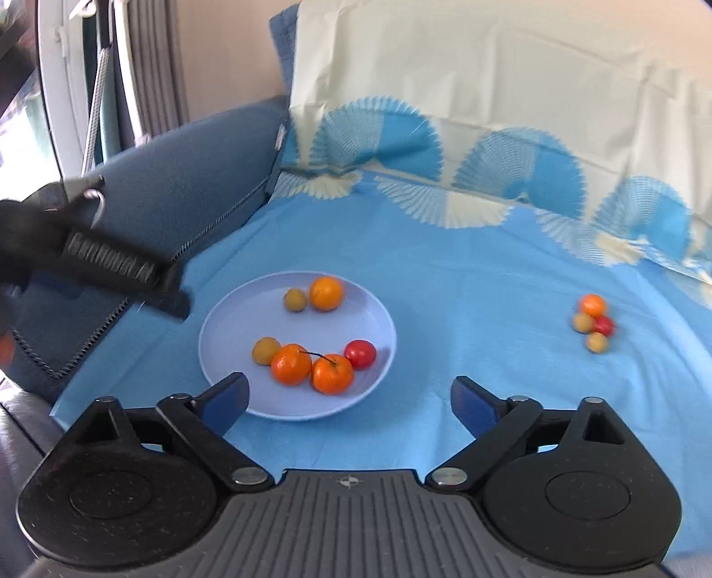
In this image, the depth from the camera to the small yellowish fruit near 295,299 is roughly 369 mm.
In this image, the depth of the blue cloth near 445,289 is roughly 418 mm.
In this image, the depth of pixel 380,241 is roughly 494 mm.
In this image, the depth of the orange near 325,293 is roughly 362 mm.
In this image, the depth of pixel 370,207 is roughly 567 mm.
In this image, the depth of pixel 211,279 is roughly 405 mm.
